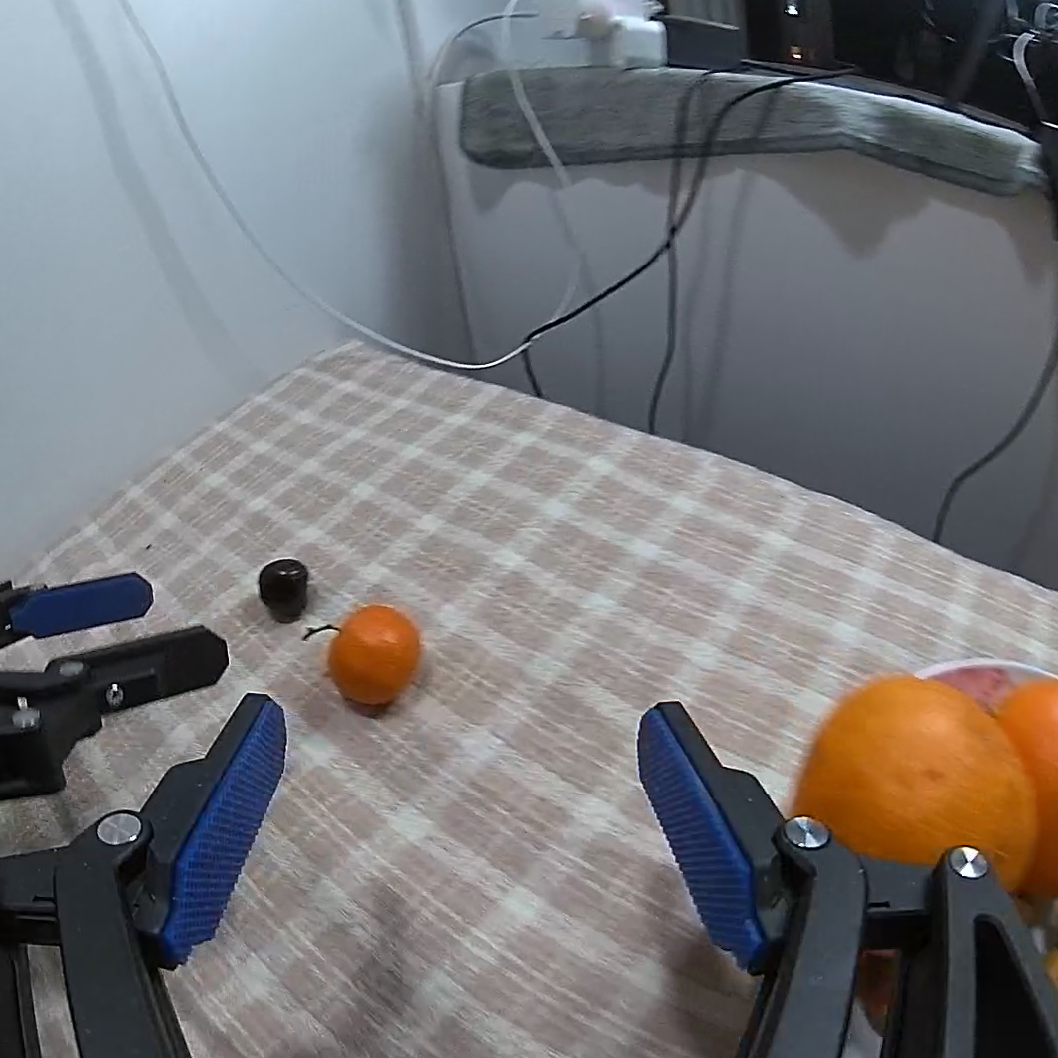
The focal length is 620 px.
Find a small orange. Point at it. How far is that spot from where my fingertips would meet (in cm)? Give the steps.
Where the fingertips would meet: pixel (461, 719), depth ≈ 12.9 cm
Small orange: pixel (376, 651), depth ≈ 21.7 cm
Ahead = object depth − fingertip depth = 21.7 − 12.9 = 8.8 cm
Right of the fingertips ≈ -3.0 cm
Down from the fingertips ≈ 0.0 cm
Distance = √(ahead² + right² + down²) = √(8.8² + (-3.0)² + 0.0²) = 9.3 cm
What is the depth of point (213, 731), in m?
0.232
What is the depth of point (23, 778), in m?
0.105
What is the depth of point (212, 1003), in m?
0.149
